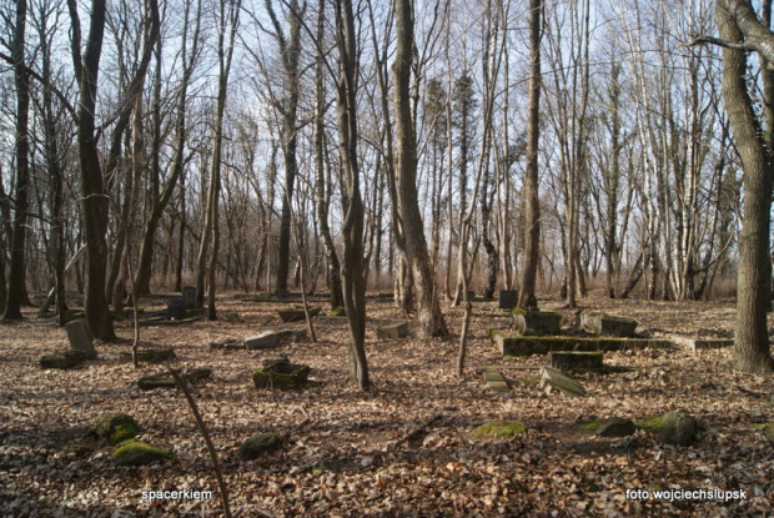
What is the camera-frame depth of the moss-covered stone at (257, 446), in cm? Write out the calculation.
Edges: (237, 454), (280, 436)
Actual span parallel to the image plane ~ 40.5 cm
Apparent span = sqrt((280 - 237)**2 + (454 - 436)**2) = 47 px
Focal length ~ 480 px
Depth = focal length * actual span / apparent span = 480 * 40.5 / 47 = 413.6 cm
